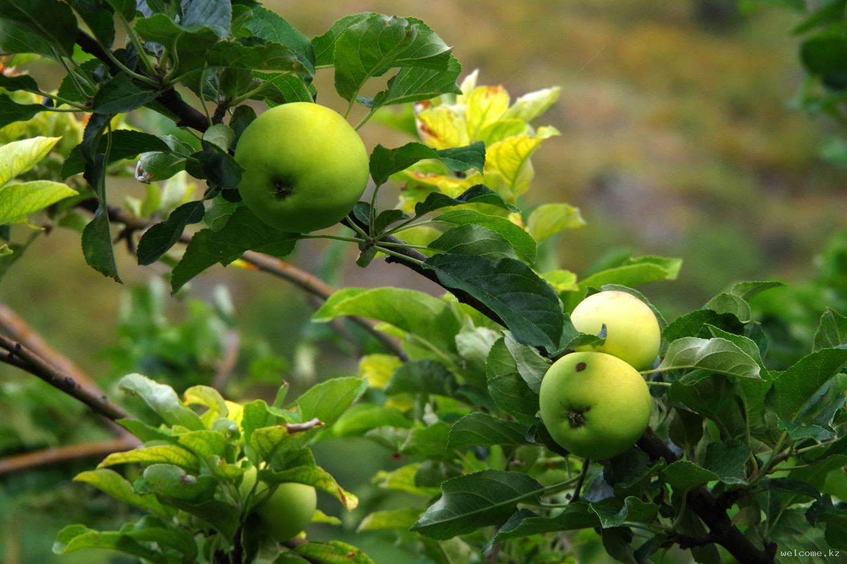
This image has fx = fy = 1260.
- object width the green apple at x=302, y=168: 0.063 metres
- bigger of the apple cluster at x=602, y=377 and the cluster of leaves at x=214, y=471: The cluster of leaves
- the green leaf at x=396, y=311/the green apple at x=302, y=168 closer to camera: The green apple
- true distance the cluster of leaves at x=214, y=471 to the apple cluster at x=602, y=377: 0.242 metres
